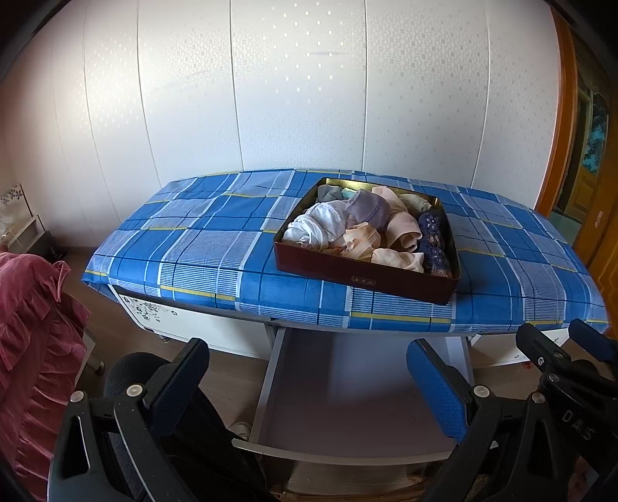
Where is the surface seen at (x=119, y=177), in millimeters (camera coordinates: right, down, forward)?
(-861, -417, 778)

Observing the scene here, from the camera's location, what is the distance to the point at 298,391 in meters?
0.464

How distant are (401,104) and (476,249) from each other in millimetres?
446

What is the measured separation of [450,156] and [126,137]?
47.04 inches

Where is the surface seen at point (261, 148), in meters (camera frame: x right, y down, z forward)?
(-0.148, -0.385, 0.684)

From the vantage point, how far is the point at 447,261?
1.045 ft

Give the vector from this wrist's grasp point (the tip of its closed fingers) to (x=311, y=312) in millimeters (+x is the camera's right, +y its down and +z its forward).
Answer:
(6, 32, 232)

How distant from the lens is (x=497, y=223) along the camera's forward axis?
0.483 m

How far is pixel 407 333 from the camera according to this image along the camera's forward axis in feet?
1.129

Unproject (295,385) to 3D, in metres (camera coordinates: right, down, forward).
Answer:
(-0.027, 0.254, 0.473)

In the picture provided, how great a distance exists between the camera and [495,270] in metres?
0.354

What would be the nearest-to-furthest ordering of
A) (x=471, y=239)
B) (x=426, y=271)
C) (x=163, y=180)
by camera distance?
1. (x=426, y=271)
2. (x=471, y=239)
3. (x=163, y=180)

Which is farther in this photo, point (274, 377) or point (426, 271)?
point (274, 377)

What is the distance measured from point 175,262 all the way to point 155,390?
0.394m

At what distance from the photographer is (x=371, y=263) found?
12.17 inches

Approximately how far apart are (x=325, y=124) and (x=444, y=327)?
61.1cm

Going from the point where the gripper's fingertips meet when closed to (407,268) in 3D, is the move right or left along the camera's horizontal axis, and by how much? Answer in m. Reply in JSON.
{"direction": "right", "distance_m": 0.134}

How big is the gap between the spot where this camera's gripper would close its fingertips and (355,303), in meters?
0.234

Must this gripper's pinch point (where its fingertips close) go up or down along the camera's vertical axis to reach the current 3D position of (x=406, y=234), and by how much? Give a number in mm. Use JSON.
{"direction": "up", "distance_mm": 89}

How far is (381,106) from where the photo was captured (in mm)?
534

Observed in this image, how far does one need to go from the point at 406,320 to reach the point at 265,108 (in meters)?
0.671

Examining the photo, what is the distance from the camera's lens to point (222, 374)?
667 millimetres

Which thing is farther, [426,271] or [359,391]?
[359,391]

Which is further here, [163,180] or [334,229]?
[163,180]

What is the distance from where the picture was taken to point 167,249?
43.4 cm

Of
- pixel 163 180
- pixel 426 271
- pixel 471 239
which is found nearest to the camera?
pixel 426 271

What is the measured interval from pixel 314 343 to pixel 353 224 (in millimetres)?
314
